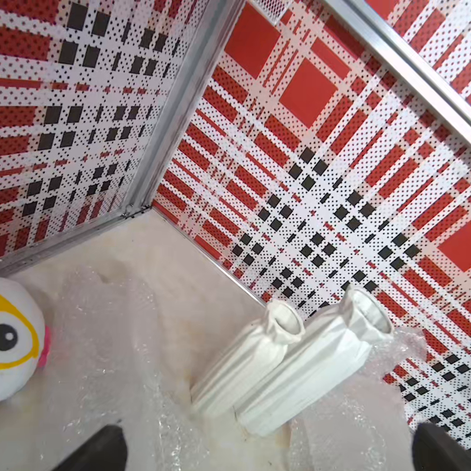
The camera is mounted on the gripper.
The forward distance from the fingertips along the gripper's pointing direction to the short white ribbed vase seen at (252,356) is 195 millimetres.
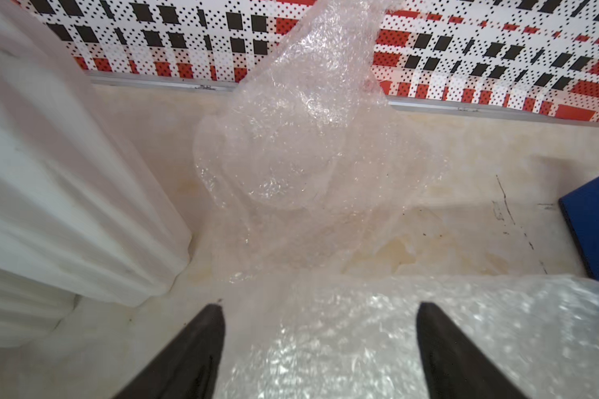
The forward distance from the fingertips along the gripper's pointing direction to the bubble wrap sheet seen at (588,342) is 94 millimetres.
